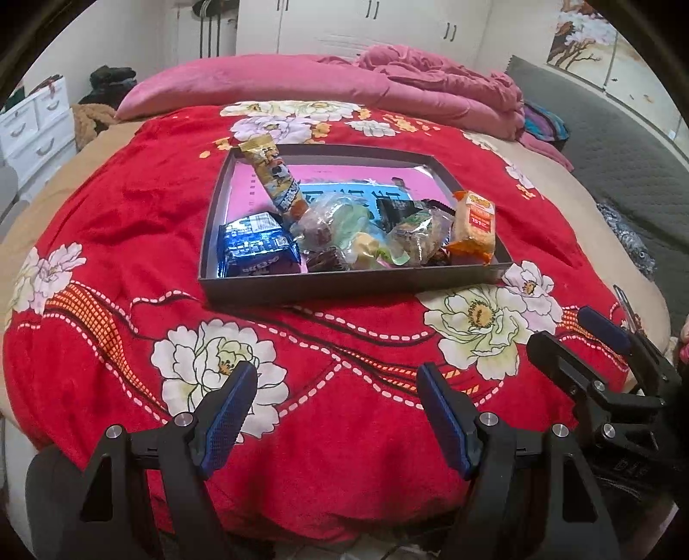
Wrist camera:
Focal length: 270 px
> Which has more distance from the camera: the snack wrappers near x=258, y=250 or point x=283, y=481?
The snack wrappers near x=258, y=250
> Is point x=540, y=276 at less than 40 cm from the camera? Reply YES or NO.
YES
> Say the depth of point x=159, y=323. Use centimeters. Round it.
17 cm
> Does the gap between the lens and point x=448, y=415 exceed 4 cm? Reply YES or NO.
YES
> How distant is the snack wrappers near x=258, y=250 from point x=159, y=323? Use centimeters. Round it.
10 cm
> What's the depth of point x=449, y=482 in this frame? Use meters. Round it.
0.15 m
